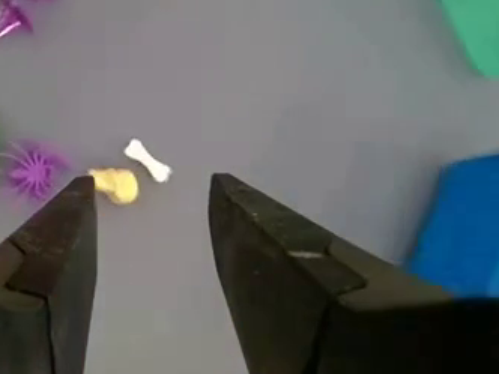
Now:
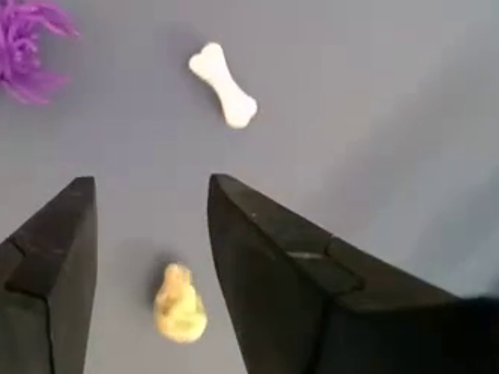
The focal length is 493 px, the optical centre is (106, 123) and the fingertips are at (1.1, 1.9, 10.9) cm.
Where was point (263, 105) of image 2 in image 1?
[174, 168]
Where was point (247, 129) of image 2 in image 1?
[167, 183]
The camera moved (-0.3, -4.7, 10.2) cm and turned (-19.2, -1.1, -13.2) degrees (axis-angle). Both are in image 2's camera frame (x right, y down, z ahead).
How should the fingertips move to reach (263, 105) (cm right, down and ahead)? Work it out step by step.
In image 1: (174, 168)
Lens distortion: small
Corrected for the turn = (174, 168) rotated by (19.2, 1.1, 13.2) degrees = (192, 18)
Disparity in y = 18 − 105 = -87 px
Pixels from centre = 18 − 123 = -105 px
Depth = (focal length × move down − pixels from centre × move ahead) / disparity = (493 × (-4.7) − (-105) × 10.2) / (-87) = (-2317.1 − (-1071)) / (-87) = -1246.1 / (-87) = 14.3 cm
Right of the camera = (x − centre x) × depth / focal length = (263 − 106) × 14.3 / 493 = 4.6 cm
Down from the camera = (y − centre y) × depth / focal length = (105 − 123) × 14.3 / 493 = -0.5 cm
Offset = (right, down, depth) − fingertips = (4.6, -0.5, 14.3) − (1.1, 1.9, 10.9) = (3.5, -2.4, 3.4) cm
Between the fingers? no
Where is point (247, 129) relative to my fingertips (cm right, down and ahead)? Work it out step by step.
In image 1: (167, 183)
Lens distortion: small
Corrected for the turn = (167, 183) rotated by (19.2, 1.1, 13.2) degrees = (181, 31)
Disparity in y = 31 − 129 = -98 px
Pixels from centre = 31 − 123 = -92 px
Depth = (focal length × move down − pixels from centre × move ahead) / disparity = (493 × (-4.7) − (-92) × 10.2) / (-98) = (-2317.1 − (-938.4)) / (-98) = -1378.7 / (-98) = 14.1 cm
Right of the camera = (x − centre x) × depth / focal length = (247 − 106) × 14.1 / 493 = 4.0 cm
Down from the camera = (y − centre y) × depth / focal length = (129 − 123) × 14.1 / 493 = 0.2 cm
Offset = (right, down, depth) − fingertips = (4.0, 0.2, 14.1) − (1.1, 1.9, 10.9) = (2.9, -1.7, 3.2) cm
Between the fingers? no
